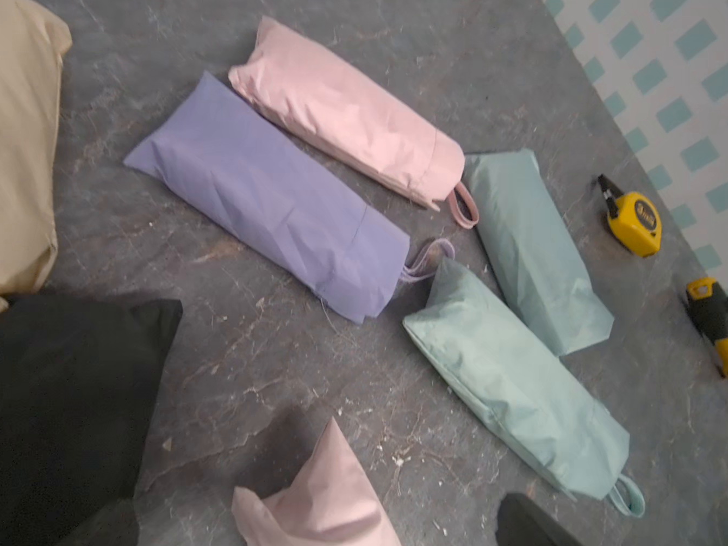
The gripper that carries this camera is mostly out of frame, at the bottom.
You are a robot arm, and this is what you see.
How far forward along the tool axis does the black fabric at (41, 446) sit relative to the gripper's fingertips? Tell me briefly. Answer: Around 38 millimeters to go.
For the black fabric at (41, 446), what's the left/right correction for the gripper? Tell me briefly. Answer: Around 101 millimeters left.
